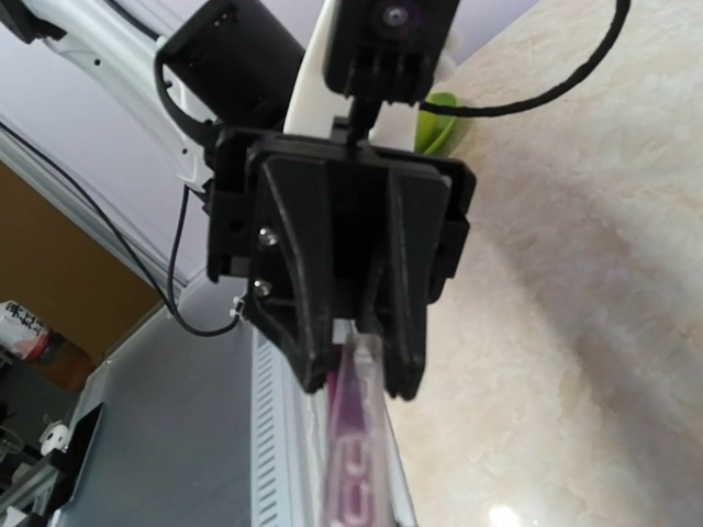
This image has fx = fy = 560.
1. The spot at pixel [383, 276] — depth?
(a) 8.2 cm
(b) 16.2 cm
b
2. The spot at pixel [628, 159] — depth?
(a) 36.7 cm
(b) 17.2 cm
a
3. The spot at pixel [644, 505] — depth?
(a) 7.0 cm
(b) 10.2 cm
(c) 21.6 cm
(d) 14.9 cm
c
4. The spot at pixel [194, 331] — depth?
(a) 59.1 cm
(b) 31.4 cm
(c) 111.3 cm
a
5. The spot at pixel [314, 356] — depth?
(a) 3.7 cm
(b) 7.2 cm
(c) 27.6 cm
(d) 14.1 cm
d
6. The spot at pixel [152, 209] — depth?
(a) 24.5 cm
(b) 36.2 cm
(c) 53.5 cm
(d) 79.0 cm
d
